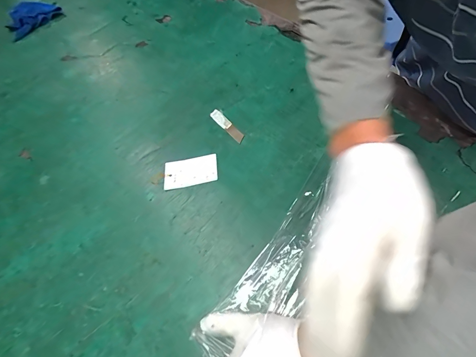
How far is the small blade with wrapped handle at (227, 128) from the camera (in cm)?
55.6
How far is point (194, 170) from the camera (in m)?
0.502
